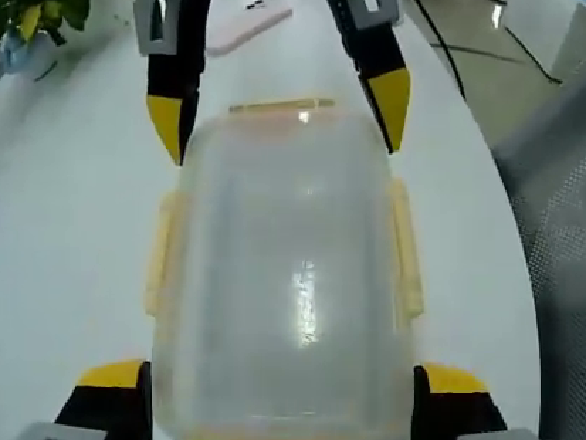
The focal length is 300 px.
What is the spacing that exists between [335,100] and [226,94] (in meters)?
0.112

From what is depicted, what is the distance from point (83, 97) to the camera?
33.9 cm

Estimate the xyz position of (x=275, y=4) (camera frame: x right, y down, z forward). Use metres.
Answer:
(-0.024, -0.327, 0.371)

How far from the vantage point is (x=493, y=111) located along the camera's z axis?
127.2 cm

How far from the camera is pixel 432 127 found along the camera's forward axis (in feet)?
0.809

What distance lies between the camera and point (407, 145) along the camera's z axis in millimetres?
238

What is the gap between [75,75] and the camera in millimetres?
384

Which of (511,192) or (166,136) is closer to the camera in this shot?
(166,136)

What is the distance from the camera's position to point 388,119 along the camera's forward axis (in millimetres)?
137

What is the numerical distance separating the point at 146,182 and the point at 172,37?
160mm

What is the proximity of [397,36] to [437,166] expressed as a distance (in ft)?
0.722

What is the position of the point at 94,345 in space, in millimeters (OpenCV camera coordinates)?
(-153, 96, 180)

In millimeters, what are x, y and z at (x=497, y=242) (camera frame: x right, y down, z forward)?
(158, 16, 193)

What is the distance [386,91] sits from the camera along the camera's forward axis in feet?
0.413

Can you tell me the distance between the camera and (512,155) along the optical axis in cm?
21.1

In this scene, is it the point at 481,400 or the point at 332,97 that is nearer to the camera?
the point at 481,400

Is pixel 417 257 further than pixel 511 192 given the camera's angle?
No

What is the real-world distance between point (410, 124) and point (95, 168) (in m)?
0.314

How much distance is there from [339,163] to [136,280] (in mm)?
169

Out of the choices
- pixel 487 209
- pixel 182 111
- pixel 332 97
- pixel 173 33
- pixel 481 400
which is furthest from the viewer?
pixel 332 97

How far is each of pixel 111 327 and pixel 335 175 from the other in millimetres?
196

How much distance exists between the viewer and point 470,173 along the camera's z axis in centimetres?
22.1

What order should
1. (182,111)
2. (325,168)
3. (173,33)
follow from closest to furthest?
(173,33) < (182,111) < (325,168)
